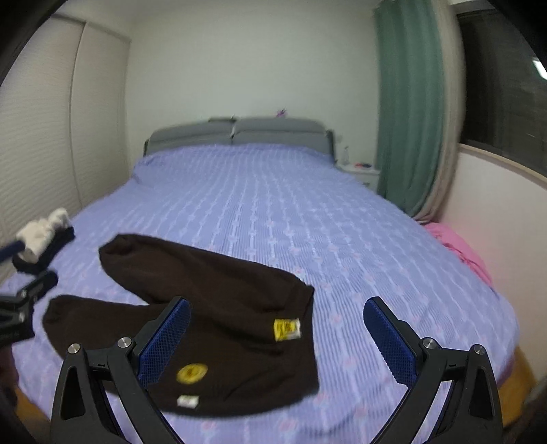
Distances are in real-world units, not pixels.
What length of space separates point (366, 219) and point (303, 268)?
369 millimetres

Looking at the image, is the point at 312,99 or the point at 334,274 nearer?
the point at 334,274

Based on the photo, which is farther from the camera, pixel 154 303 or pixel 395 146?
pixel 395 146

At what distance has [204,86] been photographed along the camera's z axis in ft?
5.64

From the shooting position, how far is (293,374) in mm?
230

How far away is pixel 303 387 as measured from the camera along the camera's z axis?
217mm

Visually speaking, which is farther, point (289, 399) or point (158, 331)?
point (289, 399)

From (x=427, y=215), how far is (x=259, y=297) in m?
1.52

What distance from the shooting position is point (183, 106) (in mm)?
1786

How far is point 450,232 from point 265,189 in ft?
4.25

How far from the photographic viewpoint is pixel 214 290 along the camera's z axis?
36.9 cm

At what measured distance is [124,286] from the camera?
1.197 ft

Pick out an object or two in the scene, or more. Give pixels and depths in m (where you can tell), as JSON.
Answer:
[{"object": "nightstand", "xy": [358, 170], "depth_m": 1.989}, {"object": "purple bedspread", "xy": [273, 211], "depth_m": 0.718}, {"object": "green curtain", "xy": [406, 112], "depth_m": 1.366}, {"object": "pink cloth", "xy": [457, 246]}, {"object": "grey headboard", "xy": [239, 133], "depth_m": 1.761}]

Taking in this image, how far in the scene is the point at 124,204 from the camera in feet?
2.66

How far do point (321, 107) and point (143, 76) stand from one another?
2.06m

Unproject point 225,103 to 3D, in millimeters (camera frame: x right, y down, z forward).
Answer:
(-515, -1347, 1832)

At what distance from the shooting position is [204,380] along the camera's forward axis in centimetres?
21.7

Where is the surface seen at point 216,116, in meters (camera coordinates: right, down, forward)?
(-0.604, -1.224, 1.885)
